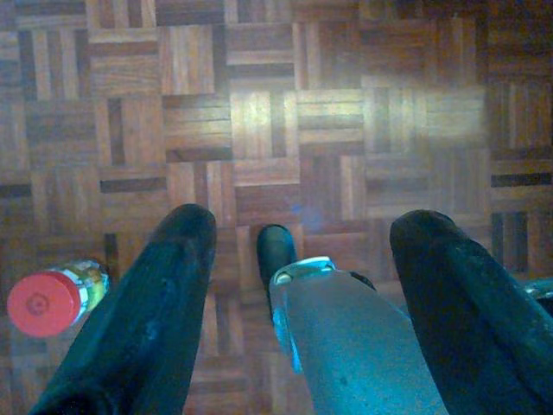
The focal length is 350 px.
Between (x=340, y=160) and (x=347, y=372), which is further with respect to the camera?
(x=340, y=160)

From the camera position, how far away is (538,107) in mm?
678

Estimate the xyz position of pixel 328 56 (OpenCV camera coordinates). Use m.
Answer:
(0.096, -0.292, 0.659)

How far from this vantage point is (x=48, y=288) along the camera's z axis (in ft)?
1.75

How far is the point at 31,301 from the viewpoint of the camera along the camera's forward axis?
530 mm

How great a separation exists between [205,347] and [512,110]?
762mm

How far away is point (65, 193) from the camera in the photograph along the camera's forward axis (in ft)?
2.15

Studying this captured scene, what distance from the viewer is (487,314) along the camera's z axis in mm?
61

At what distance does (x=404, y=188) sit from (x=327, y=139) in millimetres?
180

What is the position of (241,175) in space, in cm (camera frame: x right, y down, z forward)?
(-7.0, -6.7, 66.6)

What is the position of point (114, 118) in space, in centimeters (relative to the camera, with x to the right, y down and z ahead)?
(-30.7, -17.3, 65.0)

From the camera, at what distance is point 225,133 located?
65.9 cm

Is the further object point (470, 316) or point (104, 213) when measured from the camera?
point (104, 213)

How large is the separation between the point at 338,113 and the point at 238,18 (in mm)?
258

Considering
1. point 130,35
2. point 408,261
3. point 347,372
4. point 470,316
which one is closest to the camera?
point 470,316

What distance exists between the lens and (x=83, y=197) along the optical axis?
25.87 inches

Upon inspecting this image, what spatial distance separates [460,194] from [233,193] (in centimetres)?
44.4

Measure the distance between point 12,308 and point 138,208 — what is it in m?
0.24

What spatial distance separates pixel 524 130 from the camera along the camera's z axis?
0.68m

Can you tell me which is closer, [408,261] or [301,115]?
[408,261]

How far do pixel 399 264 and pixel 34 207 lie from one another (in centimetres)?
74.2

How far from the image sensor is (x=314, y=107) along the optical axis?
0.66m

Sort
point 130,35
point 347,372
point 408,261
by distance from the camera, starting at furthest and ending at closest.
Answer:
point 130,35 → point 347,372 → point 408,261
